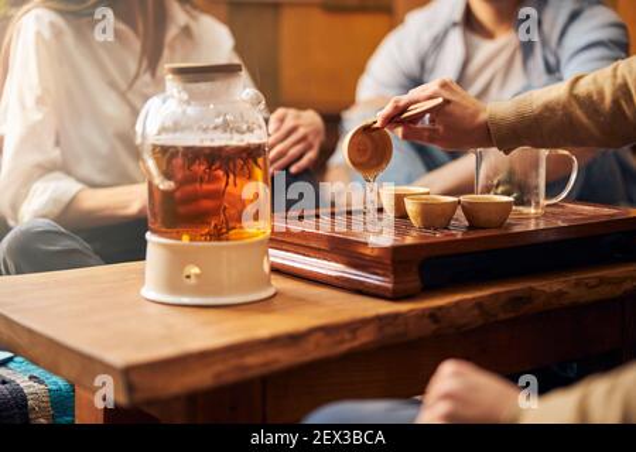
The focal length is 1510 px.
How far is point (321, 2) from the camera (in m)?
2.353
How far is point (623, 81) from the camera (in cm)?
170.0
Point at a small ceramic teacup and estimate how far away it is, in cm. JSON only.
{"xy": [486, 209], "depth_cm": 165.2}
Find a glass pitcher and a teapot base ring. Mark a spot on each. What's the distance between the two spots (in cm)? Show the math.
Glass pitcher: at (205, 156), depth ≈ 150.8 cm
Teapot base ring: at (207, 271), depth ≈ 150.8 cm
Difference in the image plane ≈ 11.6 cm
Depth difference = 150.8 − 150.8 = 0.0 cm
Straight-line distance = √(difference in the image plane² + depth difference²) = √(11.6² + 0.0²) = 11.6 cm
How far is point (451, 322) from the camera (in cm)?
154.4
